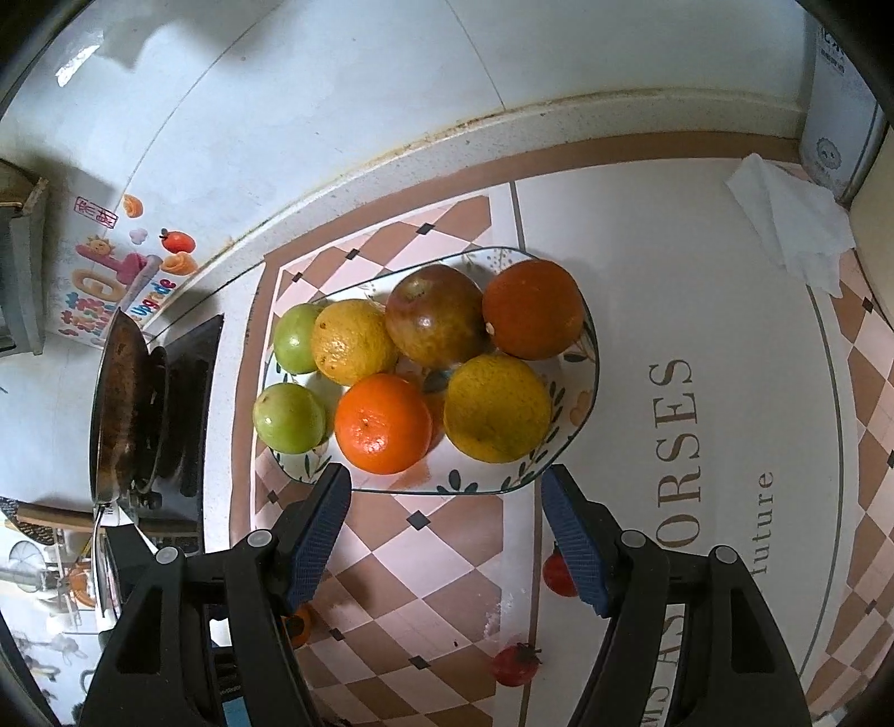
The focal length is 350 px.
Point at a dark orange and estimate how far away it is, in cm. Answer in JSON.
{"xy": [532, 317], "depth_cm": 15.6}
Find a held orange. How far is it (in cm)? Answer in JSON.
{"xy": [302, 625], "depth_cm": 21.2}
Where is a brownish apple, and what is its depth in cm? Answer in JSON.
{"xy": [434, 322], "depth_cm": 18.2}
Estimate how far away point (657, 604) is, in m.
0.045
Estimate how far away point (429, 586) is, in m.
0.207
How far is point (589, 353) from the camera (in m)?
0.175
